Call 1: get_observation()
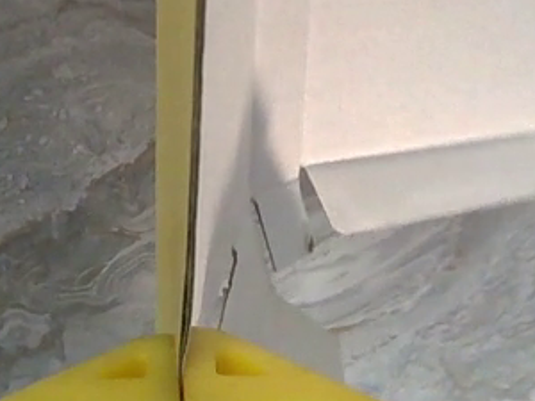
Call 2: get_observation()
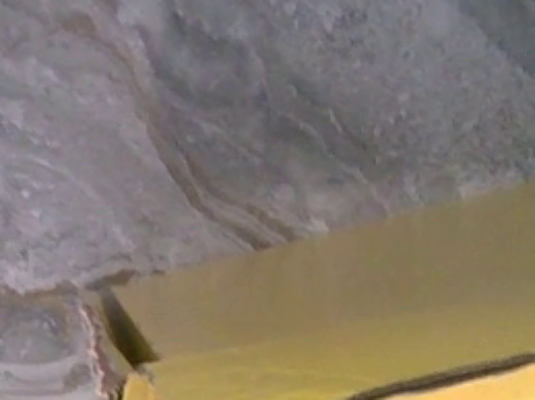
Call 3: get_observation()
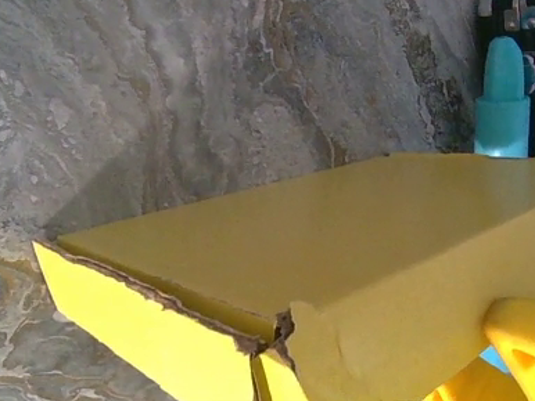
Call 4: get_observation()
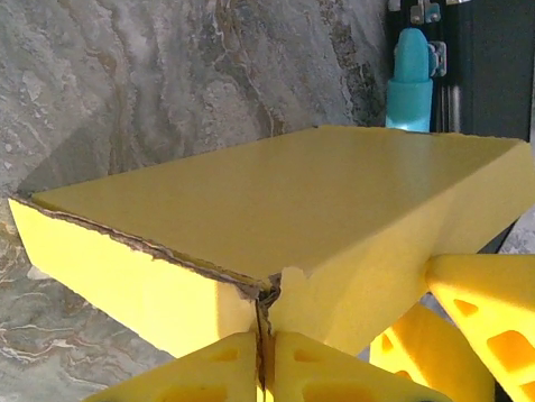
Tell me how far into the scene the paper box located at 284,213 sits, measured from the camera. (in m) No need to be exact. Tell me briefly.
Estimated at 0.13 meters.
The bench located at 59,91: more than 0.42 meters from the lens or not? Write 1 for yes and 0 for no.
0
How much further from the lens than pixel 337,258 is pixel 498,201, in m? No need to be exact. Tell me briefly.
About 0.07 meters.
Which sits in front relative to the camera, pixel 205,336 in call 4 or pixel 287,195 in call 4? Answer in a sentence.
Pixel 205,336 in call 4 sits closer.
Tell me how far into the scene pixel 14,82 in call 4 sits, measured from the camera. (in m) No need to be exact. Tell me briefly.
0.16 meters or so.
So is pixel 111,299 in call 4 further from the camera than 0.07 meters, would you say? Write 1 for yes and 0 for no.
1
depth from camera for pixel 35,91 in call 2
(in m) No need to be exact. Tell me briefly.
0.25 meters from the camera.
